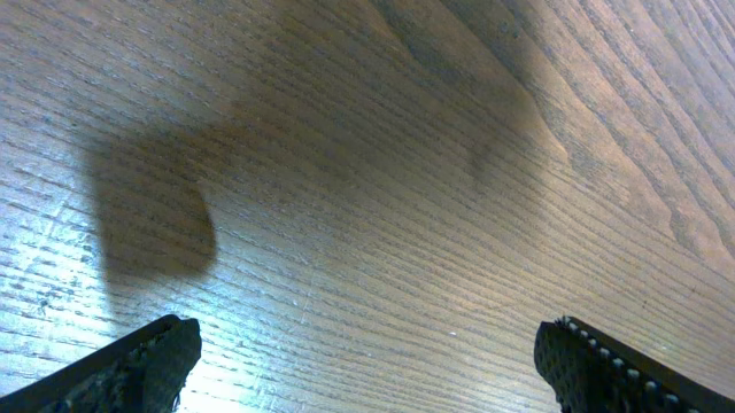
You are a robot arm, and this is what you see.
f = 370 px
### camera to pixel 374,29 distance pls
From the lens, pixel 374,29 is about 5 in away.

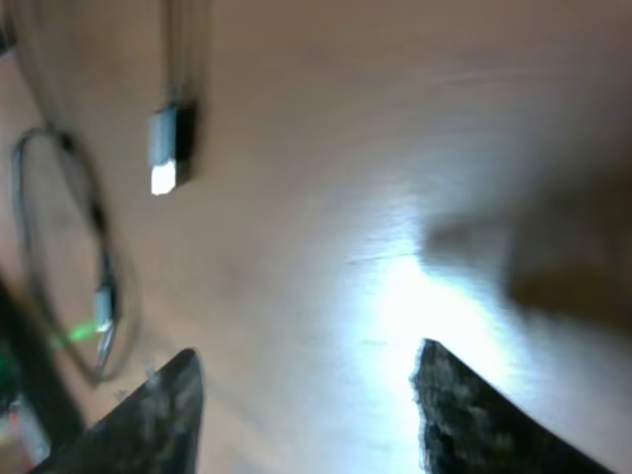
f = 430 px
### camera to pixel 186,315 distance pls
From the lens, pixel 186,315 is about 8 in away.

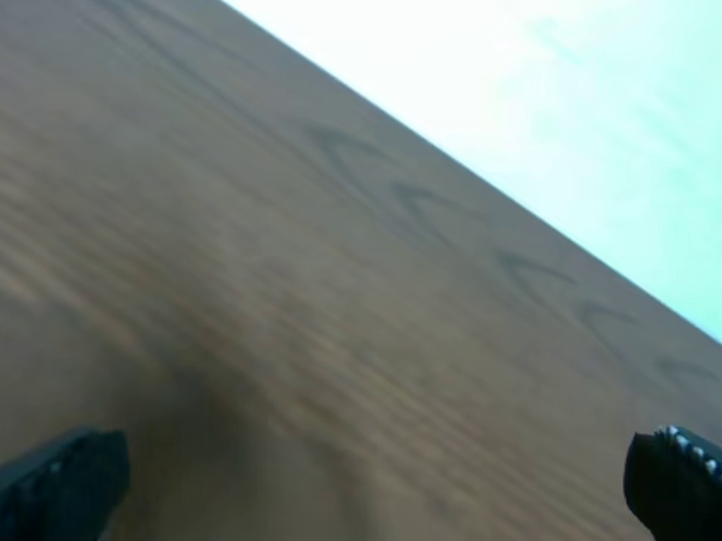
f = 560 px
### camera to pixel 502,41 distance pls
From the lens, pixel 502,41 is about 17 in away.

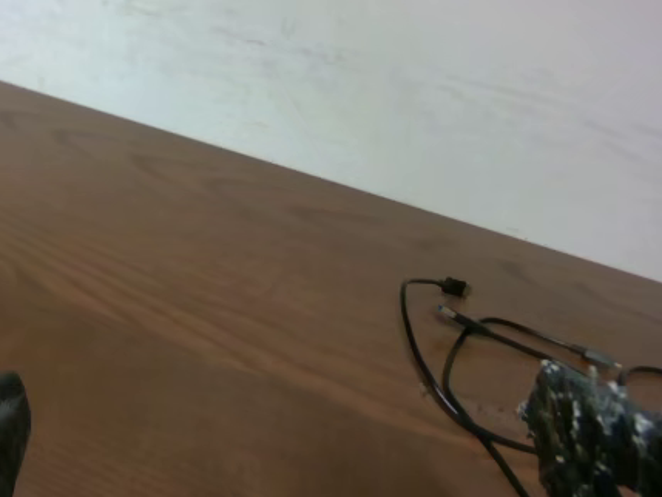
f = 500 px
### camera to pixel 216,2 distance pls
From the lens, pixel 216,2 is about 21 in away.

